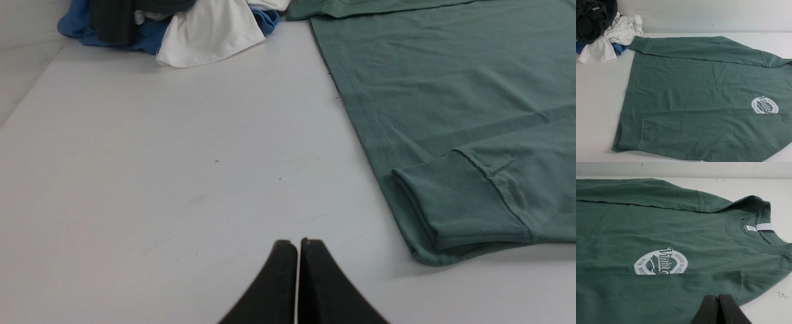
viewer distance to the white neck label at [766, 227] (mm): 477
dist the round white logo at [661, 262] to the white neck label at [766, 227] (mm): 229
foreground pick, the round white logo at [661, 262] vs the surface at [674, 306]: surface at [674, 306]
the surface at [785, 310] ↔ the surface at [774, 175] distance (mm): 563
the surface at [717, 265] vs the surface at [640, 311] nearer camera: surface at [640, 311]
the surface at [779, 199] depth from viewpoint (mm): 595
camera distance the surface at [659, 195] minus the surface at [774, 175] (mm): -125
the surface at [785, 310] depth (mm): 297
